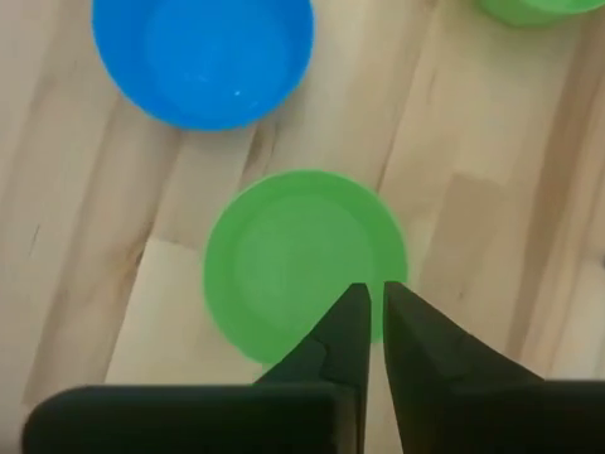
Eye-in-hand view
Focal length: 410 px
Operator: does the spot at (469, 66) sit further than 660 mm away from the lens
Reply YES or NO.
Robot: NO
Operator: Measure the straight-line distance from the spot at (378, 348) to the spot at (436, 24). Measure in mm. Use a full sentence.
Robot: Between the spot at (378, 348) and the spot at (436, 24), the distance is 231 mm.
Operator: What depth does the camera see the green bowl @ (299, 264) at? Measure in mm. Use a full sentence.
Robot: Judging by eye, the green bowl @ (299, 264) is 277 mm from the camera.
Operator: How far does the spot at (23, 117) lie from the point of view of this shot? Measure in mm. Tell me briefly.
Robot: The spot at (23, 117) is at a depth of 272 mm.
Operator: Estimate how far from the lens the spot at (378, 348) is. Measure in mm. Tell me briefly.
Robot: The spot at (378, 348) is at a depth of 281 mm.
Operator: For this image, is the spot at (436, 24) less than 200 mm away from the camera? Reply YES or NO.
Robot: NO
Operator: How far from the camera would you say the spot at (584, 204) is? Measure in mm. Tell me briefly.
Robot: The camera depth at the spot at (584, 204) is 285 mm.
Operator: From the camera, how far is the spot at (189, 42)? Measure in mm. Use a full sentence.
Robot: Measured from the camera, the spot at (189, 42) is 271 mm away.
